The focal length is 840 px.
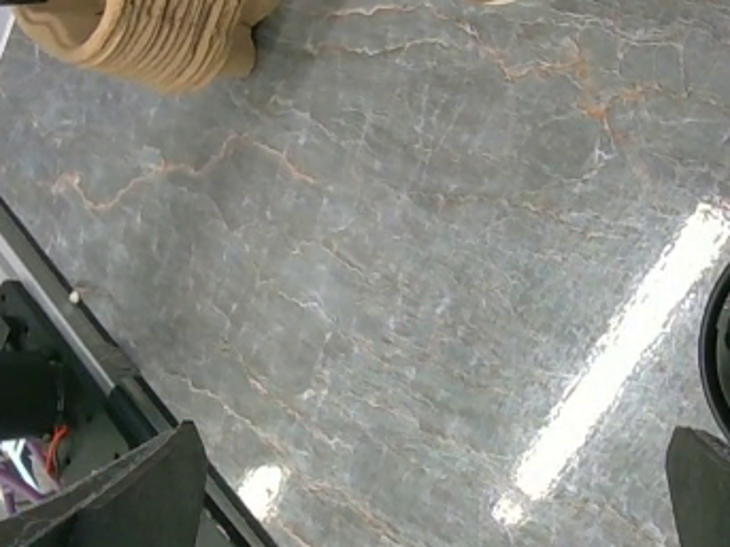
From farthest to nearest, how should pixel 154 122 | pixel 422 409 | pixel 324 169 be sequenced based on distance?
pixel 154 122 > pixel 324 169 > pixel 422 409

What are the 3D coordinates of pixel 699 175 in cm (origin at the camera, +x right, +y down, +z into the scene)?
(14.0, -4.1, 34.1)

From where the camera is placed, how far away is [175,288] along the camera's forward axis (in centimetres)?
55.0

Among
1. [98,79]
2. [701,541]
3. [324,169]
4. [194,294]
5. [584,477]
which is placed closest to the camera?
[701,541]

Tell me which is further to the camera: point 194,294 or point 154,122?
point 154,122

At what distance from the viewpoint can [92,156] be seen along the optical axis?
61.5 centimetres

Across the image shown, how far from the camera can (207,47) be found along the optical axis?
0.46 m

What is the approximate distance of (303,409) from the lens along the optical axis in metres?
0.47

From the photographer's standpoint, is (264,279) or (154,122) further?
(154,122)

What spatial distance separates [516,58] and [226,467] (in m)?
0.29

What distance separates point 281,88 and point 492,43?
0.14 meters

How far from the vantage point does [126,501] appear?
0.380ft

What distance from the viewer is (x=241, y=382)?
506 mm

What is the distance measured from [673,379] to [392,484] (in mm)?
161

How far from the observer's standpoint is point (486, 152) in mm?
408

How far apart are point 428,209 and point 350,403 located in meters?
0.11

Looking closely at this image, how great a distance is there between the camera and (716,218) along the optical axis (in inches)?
13.19

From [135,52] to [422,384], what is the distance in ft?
0.73

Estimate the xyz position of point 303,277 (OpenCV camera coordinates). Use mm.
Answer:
(-34, 3, 479)

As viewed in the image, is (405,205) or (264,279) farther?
(264,279)

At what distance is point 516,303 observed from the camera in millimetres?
392

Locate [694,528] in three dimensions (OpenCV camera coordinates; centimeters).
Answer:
(5.4, 4.2, 12.8)

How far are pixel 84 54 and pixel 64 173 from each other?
0.711 feet
